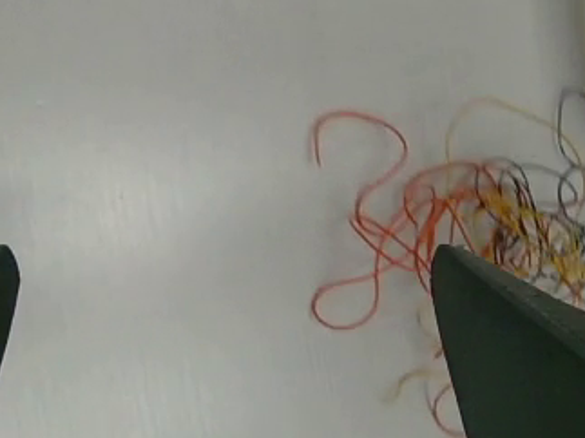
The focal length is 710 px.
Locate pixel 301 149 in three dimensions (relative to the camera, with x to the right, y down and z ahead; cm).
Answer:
(0.2, -3.9, 40.6)

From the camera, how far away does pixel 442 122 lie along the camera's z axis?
1.520ft

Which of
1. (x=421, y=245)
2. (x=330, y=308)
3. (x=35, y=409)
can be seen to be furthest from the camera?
(x=421, y=245)

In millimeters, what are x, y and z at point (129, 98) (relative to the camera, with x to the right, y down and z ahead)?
(-84, -60, 349)

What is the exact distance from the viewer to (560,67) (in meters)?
0.525

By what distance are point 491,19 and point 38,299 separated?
0.345m

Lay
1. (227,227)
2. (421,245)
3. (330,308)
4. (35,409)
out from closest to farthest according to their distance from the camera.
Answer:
(35,409) → (227,227) → (330,308) → (421,245)

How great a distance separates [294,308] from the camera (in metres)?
0.407

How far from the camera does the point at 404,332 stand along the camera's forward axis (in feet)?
1.484

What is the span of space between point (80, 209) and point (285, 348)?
0.142 m

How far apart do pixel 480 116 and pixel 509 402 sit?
390 mm

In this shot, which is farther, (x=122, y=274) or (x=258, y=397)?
(x=258, y=397)

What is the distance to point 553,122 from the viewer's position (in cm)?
52.1

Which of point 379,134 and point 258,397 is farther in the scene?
point 379,134

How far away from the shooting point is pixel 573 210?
0.534m

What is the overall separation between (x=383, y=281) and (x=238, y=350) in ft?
0.343

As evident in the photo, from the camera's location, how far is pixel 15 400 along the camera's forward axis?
325 mm

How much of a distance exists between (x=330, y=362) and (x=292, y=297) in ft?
0.157

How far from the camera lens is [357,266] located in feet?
1.412

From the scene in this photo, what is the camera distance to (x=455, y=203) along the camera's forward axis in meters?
0.470

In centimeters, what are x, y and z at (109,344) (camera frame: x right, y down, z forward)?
(-9.3, 6.3, 34.9)

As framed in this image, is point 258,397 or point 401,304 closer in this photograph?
point 258,397

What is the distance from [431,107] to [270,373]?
19.5 cm
